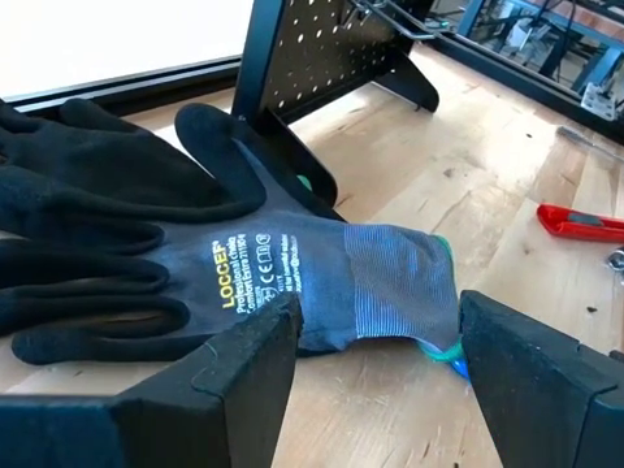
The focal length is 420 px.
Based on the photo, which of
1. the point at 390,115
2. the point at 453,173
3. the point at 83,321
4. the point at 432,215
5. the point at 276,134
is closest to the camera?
the point at 83,321

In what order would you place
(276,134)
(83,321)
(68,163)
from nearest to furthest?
(83,321) → (68,163) → (276,134)

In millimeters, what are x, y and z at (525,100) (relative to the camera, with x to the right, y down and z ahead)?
(327, -204, 617)

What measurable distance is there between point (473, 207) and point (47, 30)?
381 millimetres

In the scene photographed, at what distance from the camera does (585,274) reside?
316mm

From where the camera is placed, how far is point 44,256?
0.18 metres

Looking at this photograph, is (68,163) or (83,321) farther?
(68,163)

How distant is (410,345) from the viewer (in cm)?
22.4

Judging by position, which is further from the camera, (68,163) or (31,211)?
(68,163)

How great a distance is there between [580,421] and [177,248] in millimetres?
180

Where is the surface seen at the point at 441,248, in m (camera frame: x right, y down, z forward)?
(0.076, 0.009, 0.240)

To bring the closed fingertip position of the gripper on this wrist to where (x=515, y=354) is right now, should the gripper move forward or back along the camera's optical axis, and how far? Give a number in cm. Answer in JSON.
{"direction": "back", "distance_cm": 3.3}

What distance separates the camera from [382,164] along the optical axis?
362 millimetres

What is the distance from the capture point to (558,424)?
2.46 inches

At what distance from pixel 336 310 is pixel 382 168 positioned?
0.19 metres

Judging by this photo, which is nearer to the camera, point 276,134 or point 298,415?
point 298,415

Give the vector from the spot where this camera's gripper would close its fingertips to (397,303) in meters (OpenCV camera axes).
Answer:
(0.022, 0.013, 0.091)

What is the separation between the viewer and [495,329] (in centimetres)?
8.2

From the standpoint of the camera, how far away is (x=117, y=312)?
18.4 centimetres

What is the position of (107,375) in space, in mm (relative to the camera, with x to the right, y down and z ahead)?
(-82, 57, 176)

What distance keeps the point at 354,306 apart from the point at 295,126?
22.0 cm

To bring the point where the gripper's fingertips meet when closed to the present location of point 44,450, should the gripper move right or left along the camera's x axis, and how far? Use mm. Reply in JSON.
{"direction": "left", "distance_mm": 42}

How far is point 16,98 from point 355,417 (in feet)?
0.90

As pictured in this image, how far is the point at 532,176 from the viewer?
0.42 meters

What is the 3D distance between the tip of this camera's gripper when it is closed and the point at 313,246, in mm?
109

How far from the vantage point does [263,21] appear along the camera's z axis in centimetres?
23.4

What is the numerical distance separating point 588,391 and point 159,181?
220 mm
